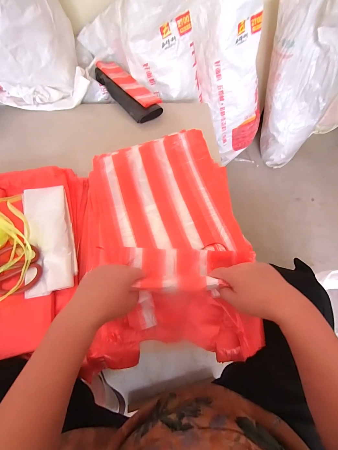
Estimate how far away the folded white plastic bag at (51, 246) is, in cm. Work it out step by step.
Opposite edges: (46, 187), (49, 294)
Physical size ≈ 25.0 cm
Apparent size = √((49 − 46)² + (294 − 187)²) = 107 px
Focal length ≈ 210 px
Depth = focal length × physical size / apparent size = 210 × 25.0 / 107 = 49.1 cm
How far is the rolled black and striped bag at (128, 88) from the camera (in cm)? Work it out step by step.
Opposite edges: (97, 61), (155, 118)
Physical size ≈ 29.3 cm
Apparent size = √((155 − 97)² + (118 − 61)²) = 81 px
Depth = focal length × physical size / apparent size = 210 × 29.3 / 81 = 76.0 cm
